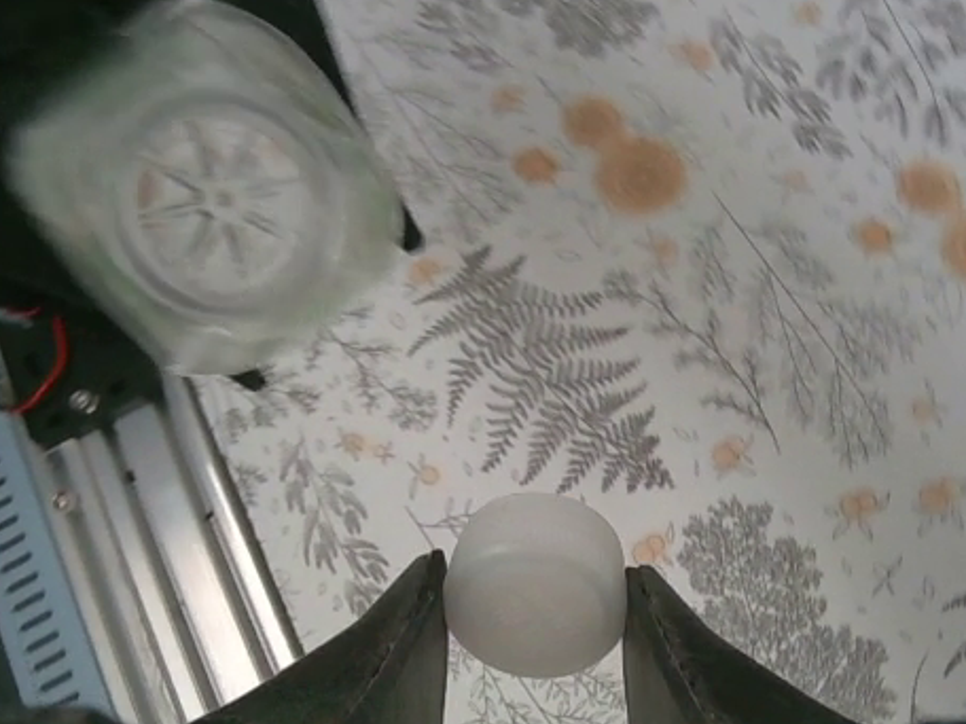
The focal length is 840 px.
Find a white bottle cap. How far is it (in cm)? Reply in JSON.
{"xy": [537, 587], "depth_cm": 13.4}
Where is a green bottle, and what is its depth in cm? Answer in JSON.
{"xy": [198, 170], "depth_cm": 16.0}
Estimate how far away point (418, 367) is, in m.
0.417
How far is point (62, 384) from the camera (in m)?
0.423
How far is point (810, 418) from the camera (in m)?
0.390
